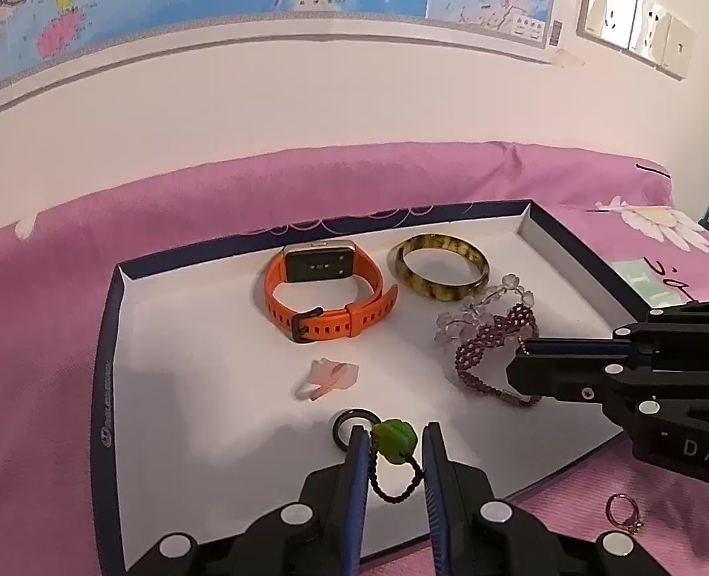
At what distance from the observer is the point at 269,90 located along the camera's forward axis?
0.894ft

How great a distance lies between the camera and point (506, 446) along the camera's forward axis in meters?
0.161

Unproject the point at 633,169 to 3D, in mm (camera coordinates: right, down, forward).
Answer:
(369, -175, 431)

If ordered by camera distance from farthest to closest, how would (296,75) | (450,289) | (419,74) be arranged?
(419,74) > (296,75) > (450,289)

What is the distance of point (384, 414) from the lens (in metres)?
0.174

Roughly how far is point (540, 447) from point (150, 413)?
18.4cm

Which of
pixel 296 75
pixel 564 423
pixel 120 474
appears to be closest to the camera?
pixel 120 474

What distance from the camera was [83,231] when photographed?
25.1cm

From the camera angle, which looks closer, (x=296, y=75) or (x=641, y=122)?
(x=296, y=75)

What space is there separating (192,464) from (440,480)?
0.370 feet

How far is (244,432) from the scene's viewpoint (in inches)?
6.39

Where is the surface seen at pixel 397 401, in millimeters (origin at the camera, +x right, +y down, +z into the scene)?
(19, 52, 179)

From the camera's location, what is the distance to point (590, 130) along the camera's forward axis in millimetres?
396

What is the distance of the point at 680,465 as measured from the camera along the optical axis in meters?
0.081

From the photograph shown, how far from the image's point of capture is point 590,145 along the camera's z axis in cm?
41.0

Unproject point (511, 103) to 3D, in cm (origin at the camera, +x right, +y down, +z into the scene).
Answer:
(14.9, -18.7, 34.6)

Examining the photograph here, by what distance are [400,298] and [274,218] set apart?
13.2 centimetres

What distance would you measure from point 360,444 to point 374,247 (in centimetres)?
17.1

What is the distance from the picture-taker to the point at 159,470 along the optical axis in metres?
0.144

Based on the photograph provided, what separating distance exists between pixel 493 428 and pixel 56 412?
0.227m

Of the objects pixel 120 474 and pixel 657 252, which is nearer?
pixel 120 474

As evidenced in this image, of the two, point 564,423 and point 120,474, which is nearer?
point 120,474

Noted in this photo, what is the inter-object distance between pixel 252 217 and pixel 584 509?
0.288m
